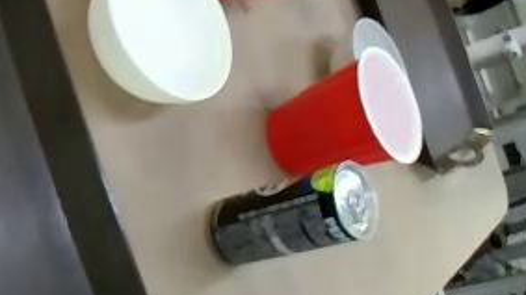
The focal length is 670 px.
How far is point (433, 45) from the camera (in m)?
0.865
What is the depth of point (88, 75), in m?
0.432
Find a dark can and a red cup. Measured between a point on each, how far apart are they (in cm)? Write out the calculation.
Dark can: at (328, 208), depth ≈ 40.5 cm
Red cup: at (355, 115), depth ≈ 46.8 cm
Gap in the image plane ≈ 6.9 cm
Depth gap = 46.8 - 40.5 = 6.3 cm
Straight-line distance = √(gap in the image plane² + depth gap²) = √(6.9² + 6.3²) = 9.3 cm
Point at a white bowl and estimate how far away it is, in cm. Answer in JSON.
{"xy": [157, 19], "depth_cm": 43.8}
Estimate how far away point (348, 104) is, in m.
0.472
